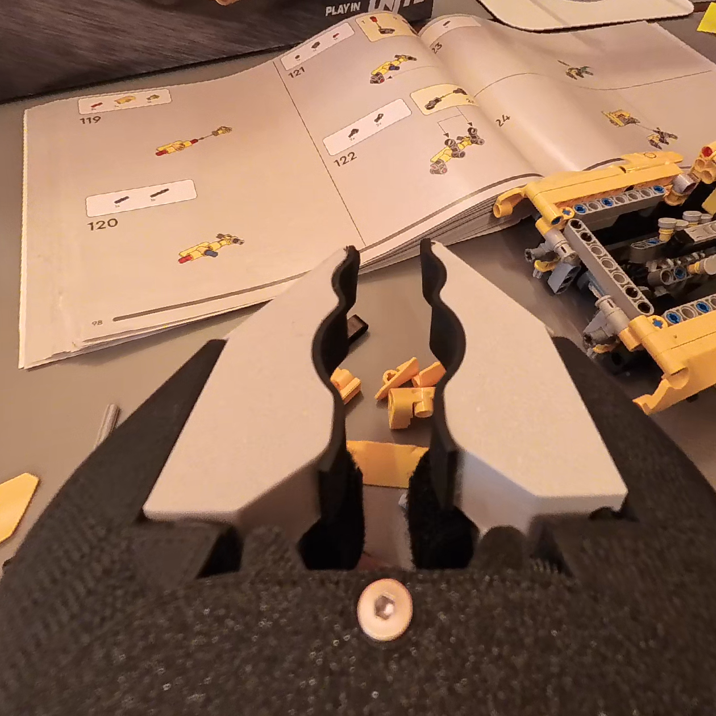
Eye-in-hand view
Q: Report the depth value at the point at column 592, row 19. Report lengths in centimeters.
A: 37 centimeters
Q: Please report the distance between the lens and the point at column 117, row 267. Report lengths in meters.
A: 0.23 meters
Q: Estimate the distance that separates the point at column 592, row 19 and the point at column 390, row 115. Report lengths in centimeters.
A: 29 centimeters
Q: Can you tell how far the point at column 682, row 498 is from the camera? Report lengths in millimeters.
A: 65 millimeters
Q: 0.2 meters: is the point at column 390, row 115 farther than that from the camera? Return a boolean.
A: True
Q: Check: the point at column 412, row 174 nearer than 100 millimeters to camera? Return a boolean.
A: False
